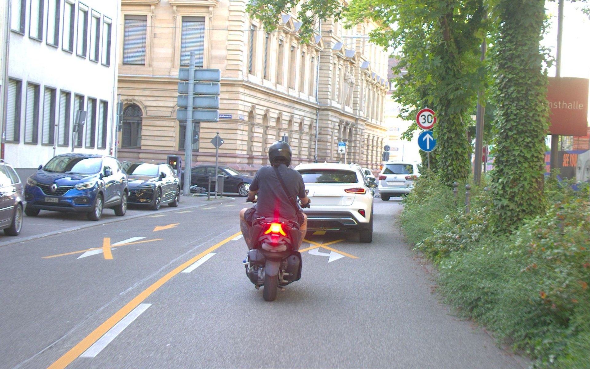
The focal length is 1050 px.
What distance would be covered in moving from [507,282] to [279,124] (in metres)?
55.0

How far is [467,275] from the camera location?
1065cm

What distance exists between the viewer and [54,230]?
21.1 m

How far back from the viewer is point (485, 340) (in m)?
9.01

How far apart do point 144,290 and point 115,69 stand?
33.2m

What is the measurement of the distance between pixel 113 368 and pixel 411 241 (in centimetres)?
1295

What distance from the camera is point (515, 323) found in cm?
829

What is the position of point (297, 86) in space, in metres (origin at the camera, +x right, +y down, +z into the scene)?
(0.29, -6.14, 68.90)

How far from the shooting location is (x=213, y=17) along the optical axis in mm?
57722

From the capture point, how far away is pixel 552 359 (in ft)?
25.2

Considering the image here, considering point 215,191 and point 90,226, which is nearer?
point 90,226

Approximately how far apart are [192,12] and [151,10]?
92.7 inches

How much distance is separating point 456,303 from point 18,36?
2415cm

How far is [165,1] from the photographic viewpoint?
57.7 m

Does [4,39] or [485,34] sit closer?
[485,34]

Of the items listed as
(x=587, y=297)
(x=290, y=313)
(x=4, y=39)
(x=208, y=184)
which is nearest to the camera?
(x=587, y=297)

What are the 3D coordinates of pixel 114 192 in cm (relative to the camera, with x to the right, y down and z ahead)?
(-447, 29, 2632)

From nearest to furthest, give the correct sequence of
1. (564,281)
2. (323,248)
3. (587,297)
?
(587,297), (564,281), (323,248)

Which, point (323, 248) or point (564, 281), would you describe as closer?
point (564, 281)

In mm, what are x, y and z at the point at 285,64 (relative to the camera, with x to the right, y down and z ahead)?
(-438, -7187, 65738)

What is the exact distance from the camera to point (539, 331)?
831 cm

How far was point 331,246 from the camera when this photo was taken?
60.1 ft

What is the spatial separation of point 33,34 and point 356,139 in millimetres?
44326
